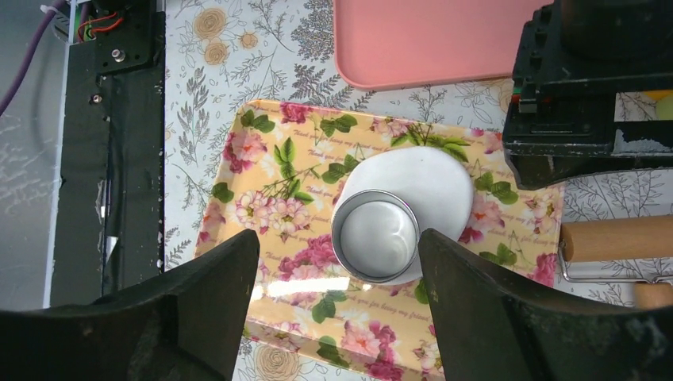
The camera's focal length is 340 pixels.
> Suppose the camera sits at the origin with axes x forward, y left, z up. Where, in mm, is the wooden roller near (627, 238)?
[245, -208, -32]
